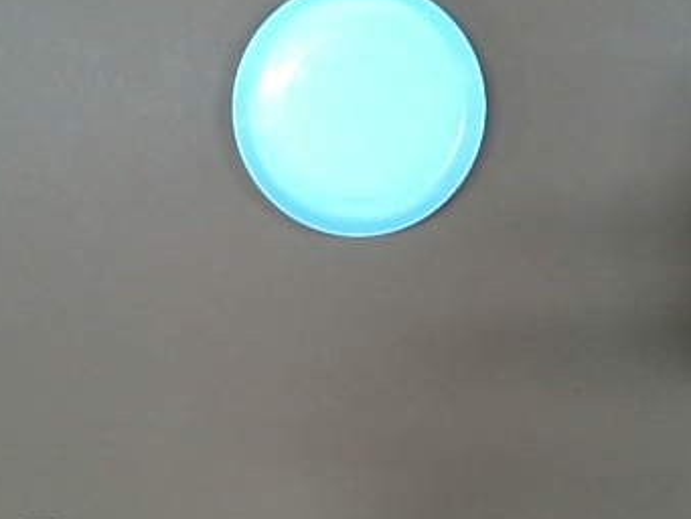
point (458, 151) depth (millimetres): 584
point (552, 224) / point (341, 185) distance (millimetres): 164
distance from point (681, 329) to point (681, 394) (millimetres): 53
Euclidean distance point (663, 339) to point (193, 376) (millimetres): 375
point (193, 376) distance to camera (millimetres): 637
